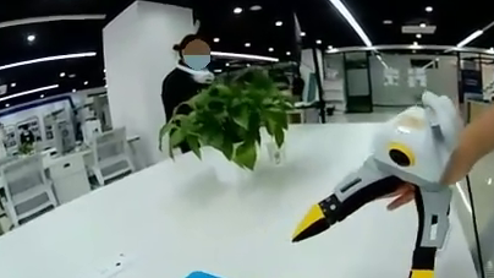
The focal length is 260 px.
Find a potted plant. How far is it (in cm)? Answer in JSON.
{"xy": [226, 118], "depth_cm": 66.1}
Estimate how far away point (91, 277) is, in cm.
36.4
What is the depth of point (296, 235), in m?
0.28
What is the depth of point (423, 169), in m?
0.20
